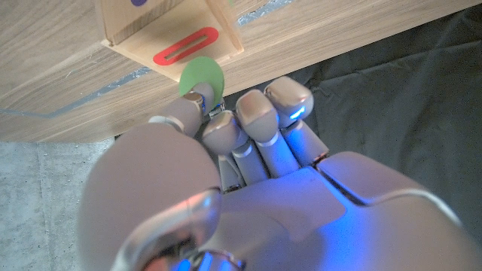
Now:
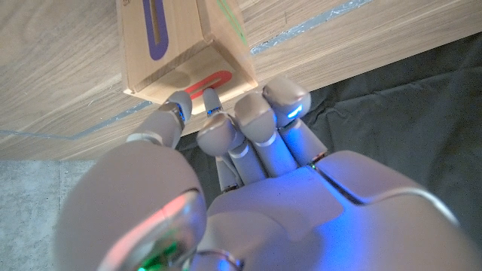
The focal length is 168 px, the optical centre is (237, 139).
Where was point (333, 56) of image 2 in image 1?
[319, 31]
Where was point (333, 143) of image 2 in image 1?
[317, 121]
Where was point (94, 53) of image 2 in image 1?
[69, 15]
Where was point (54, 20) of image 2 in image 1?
out of view
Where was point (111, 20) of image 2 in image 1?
out of view
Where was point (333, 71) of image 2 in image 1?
[319, 48]
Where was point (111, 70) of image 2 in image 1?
[89, 36]
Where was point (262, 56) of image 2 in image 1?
[249, 27]
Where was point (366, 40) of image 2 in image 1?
[350, 15]
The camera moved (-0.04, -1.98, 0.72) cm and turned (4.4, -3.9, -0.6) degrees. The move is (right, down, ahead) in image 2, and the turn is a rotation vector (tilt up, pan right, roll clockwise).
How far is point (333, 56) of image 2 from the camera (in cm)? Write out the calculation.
Same point in image 1: (319, 31)
Lens distortion: small, but non-square pixels can throw off triangulation
Depth by eye ≈ 33.6 cm
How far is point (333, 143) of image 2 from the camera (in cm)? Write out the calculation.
Same point in image 1: (317, 121)
Lens distortion: small
With the camera's turn undone = (317, 121) rotated by (-4.4, 3.9, 0.6) degrees = (331, 134)
Parallax in y = 134 - 143 = -9 px, too small to triangulate
Depth by eye ≈ 47.1 cm
